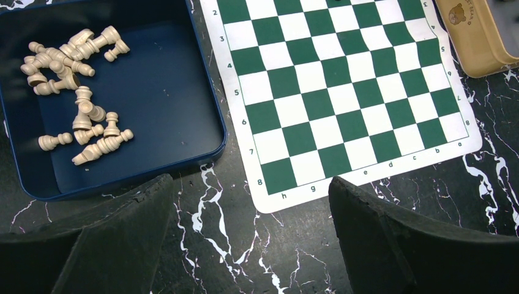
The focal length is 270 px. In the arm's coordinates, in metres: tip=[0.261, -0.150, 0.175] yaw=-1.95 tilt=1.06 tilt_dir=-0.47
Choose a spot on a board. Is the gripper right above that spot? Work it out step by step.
Board: at (350, 105)
Going straight down, the gripper lands at: (230, 189)
Error right in the image ≈ 0.154 m
Error up in the image ≈ 0.109 m
Image right, in the arm's axes = (cos(yaw), sin(yaw)) = (cos(-1.95), sin(-1.95)) = (-0.370, -0.929)
Image up, in the arm's axes = (-sin(yaw), cos(yaw)) = (0.929, -0.370)
Move = error right × image right + error up × image up = 0.154 × (-0.370, -0.929) + 0.109 × (0.929, -0.370) = (0.044, -0.183) m
New position = tip + move = (0.261, -0.150) + (0.044, -0.183) = (0.305, -0.333) m
Length of the move = √(0.044² + (-0.183)²) = 0.188 m
Lined up (within 0.02 m)? 0.188 ≥ 0.02, so no
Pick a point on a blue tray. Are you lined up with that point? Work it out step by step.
Blue tray: at (152, 87)
Going straight down, the gripper lands at: (230, 189)
Error right in the image ≈ -0.095 m
Error up in the image ≈ 0.116 m
Image right, in the arm's axes = (cos(yaw), sin(yaw)) = (cos(-1.95), sin(-1.95)) = (-0.370, -0.929)
Image up, in the arm's axes = (-sin(yaw), cos(yaw)) = (0.929, -0.370)
Move = error right × image right + error up × image up = -0.095 × (-0.370, -0.929) + 0.116 × (0.929, -0.370) = (0.143, 0.045) m
New position = tip + move = (0.261, -0.150) + (0.143, 0.045) = (0.404, -0.105) m
Length of the move = √(0.143² + 0.045²) = 0.150 m
Lined up (within 0.02 m)? 0.150 ≥ 0.02, so no
